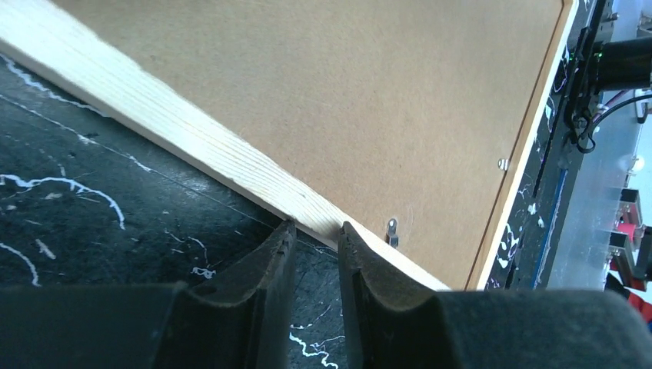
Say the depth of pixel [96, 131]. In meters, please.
0.104

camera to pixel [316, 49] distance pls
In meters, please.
0.143

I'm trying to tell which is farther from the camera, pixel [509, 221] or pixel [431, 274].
pixel [509, 221]

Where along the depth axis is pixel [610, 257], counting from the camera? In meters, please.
0.741

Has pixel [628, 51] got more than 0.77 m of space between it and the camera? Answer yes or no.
no

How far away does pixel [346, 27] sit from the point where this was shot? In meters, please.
0.152

